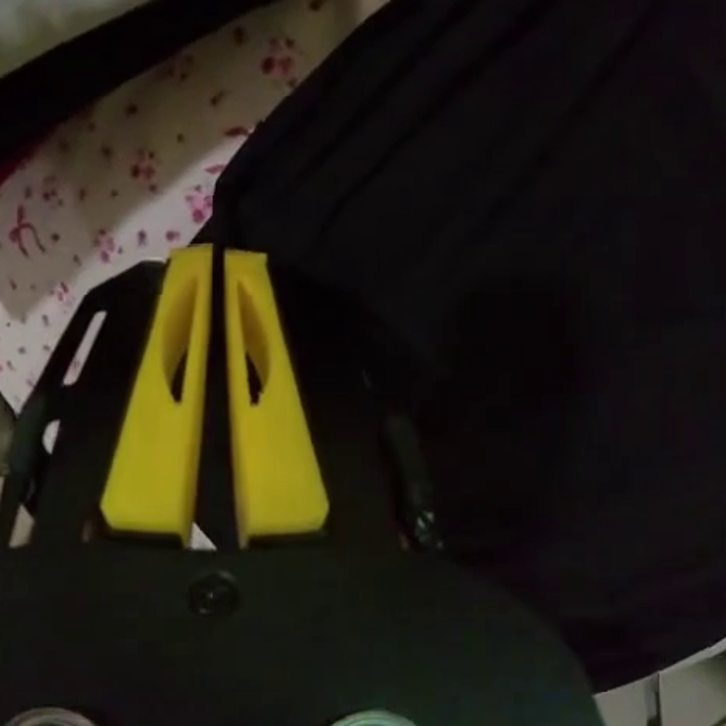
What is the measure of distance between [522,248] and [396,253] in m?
0.047

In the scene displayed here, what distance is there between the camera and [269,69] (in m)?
0.135

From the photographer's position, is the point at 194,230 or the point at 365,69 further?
the point at 194,230

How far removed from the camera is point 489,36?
11.7 cm

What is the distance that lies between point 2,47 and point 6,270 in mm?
178

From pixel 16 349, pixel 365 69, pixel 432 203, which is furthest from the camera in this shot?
pixel 16 349

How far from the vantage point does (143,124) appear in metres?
0.148

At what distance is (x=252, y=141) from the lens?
5.50 inches

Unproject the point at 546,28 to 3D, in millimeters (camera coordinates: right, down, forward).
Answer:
(70, -100, 114)

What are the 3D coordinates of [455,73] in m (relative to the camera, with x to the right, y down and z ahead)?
(0.037, -0.091, 0.125)

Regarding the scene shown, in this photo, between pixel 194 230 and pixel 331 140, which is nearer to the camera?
pixel 331 140

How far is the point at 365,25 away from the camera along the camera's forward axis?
12.3 centimetres

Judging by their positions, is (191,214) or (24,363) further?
(24,363)

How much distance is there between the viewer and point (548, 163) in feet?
0.450

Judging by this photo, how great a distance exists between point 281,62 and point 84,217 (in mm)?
122

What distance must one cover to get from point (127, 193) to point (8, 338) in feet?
0.486

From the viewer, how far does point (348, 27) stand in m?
0.126

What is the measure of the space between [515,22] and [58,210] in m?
0.219

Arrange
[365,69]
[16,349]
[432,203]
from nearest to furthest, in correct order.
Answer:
[365,69] → [432,203] → [16,349]

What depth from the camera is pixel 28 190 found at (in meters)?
0.166

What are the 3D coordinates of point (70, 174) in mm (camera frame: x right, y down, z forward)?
(-137, -87, 161)

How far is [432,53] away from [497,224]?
2.44 inches

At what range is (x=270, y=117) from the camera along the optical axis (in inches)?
5.36
